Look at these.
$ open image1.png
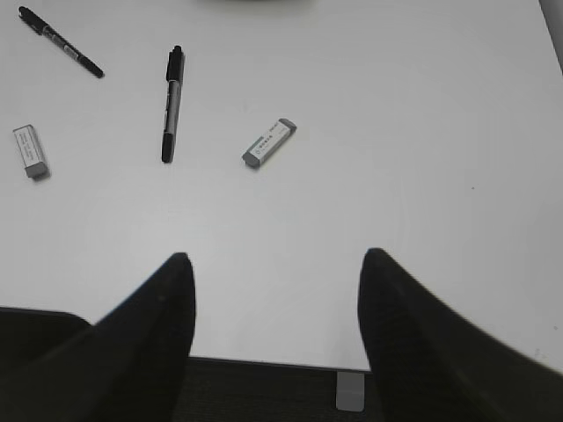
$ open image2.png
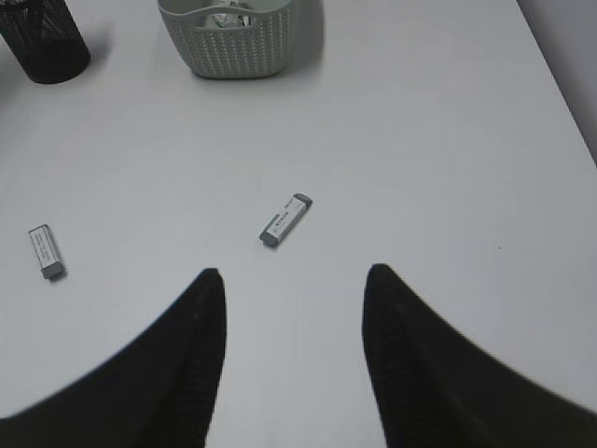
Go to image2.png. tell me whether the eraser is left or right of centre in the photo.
Left.

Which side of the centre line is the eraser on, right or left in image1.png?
Left.

